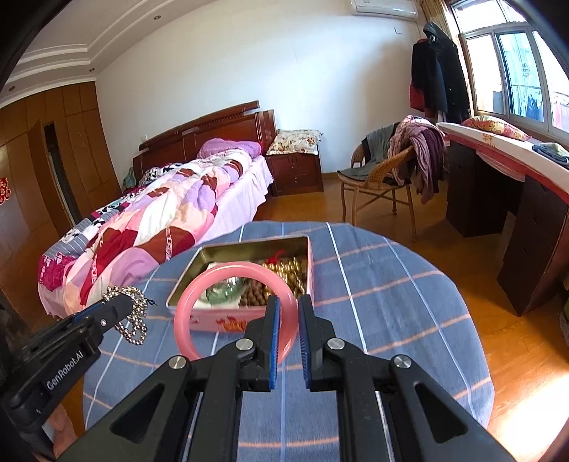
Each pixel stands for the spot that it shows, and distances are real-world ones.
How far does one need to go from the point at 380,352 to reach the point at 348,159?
2414 mm

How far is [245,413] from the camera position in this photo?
0.560 feet

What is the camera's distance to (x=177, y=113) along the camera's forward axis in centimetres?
212.9

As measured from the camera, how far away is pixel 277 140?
200.9 centimetres

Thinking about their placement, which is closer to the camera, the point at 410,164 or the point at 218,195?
the point at 410,164

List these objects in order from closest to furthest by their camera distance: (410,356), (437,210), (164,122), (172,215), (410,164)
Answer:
1. (410,356)
2. (172,215)
3. (410,164)
4. (437,210)
5. (164,122)

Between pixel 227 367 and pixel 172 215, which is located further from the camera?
pixel 172 215

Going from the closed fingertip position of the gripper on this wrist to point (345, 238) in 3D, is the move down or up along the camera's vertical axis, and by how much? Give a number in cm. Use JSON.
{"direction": "up", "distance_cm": 4.7}

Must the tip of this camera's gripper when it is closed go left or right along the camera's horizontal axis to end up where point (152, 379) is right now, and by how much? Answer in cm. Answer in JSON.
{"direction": "left", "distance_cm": 4.4}

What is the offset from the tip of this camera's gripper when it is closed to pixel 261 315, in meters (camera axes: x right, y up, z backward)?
(-0.029, -0.044, -0.110)

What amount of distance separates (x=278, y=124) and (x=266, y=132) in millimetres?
245

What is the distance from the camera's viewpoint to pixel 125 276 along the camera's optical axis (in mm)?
545

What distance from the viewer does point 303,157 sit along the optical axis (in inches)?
78.08

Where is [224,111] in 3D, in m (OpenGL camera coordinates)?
(-0.690, 1.483, -2.025)

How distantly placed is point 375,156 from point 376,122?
3.498ft

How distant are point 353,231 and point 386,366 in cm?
34.6

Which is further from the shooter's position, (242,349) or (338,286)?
(338,286)

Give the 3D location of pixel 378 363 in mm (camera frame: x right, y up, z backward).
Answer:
(34, -43, -67)

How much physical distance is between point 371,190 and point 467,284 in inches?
42.46

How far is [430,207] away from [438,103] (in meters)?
0.976

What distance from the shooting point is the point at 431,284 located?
24.9 cm

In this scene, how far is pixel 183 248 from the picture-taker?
734mm

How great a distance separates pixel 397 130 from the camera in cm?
94.0

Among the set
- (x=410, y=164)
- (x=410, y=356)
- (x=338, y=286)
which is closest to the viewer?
(x=410, y=356)

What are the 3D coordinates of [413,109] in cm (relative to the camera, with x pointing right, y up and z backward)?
(143.0, 152.8, -180.1)

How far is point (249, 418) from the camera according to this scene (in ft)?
0.542

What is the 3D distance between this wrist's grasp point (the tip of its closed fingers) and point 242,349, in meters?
0.059
